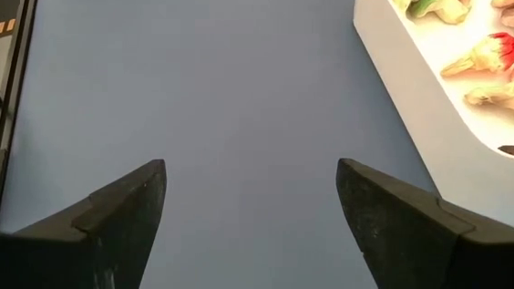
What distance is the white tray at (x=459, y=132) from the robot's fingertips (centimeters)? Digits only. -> 9.9
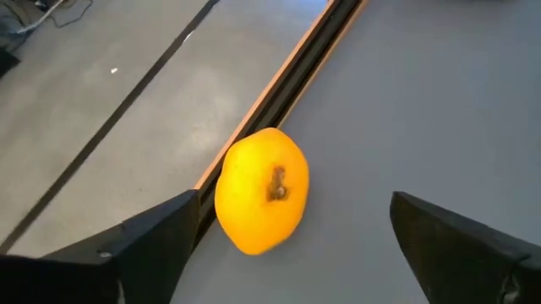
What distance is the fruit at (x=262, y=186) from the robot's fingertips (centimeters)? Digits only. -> 7.1
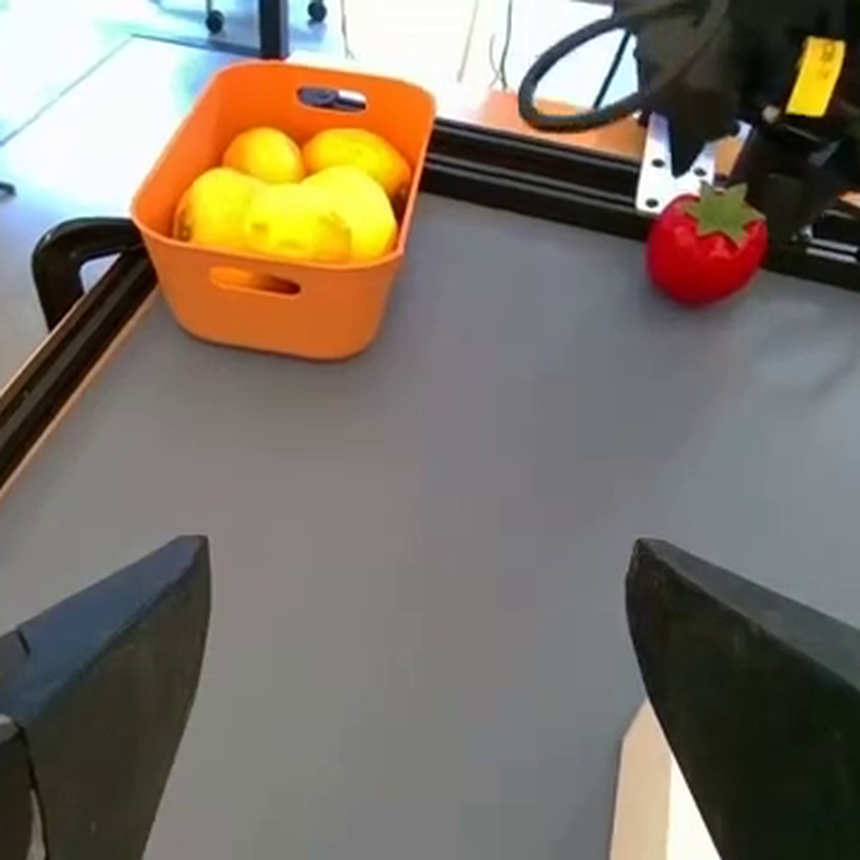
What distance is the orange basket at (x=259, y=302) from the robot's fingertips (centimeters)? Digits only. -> 31.7
